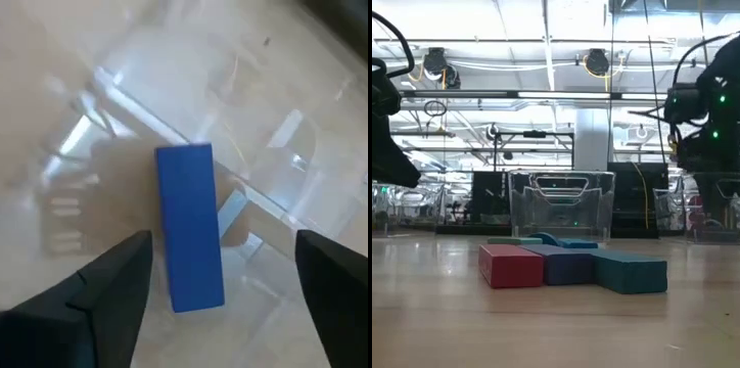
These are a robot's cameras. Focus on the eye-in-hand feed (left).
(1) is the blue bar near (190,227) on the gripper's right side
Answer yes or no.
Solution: no
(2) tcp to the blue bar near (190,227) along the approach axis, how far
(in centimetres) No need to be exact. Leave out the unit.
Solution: 3
